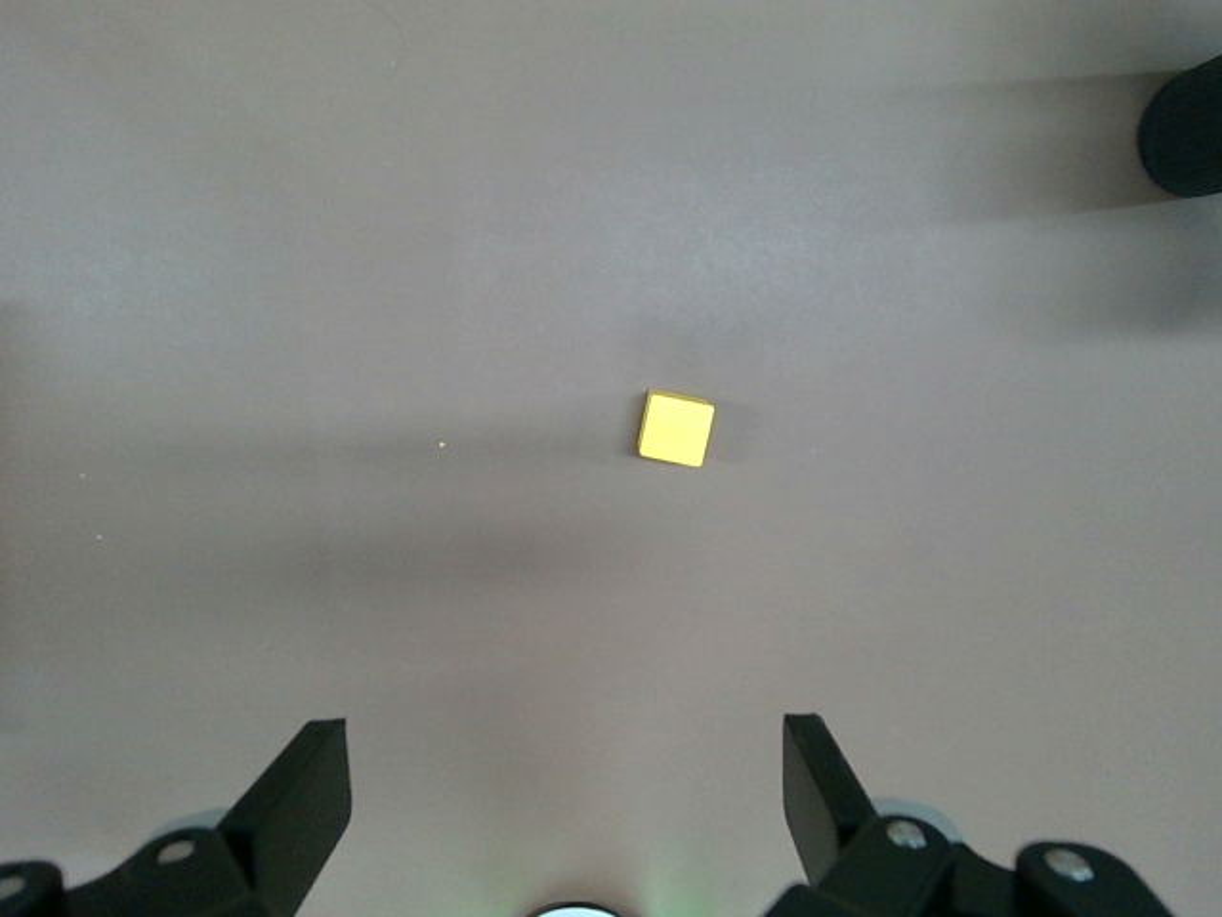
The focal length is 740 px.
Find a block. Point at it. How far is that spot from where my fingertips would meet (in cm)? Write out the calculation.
Where the fingertips would meet: at (567, 730), depth ≈ 16.4 cm
Block: at (676, 428), depth ≈ 57.0 cm
Ahead = object depth - fingertip depth = 57.0 - 16.4 = 40.6 cm
Right of the fingertips ≈ 5.8 cm
Down from the fingertips ≈ -8.5 cm
Straight-line distance = sqrt(ahead^2 + right^2 + down^2) = sqrt(40.6^2 + 5.8^2 + (-8.5)^2) = 41.9 cm
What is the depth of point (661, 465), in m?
0.626
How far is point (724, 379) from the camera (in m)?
0.613
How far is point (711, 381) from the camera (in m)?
0.613
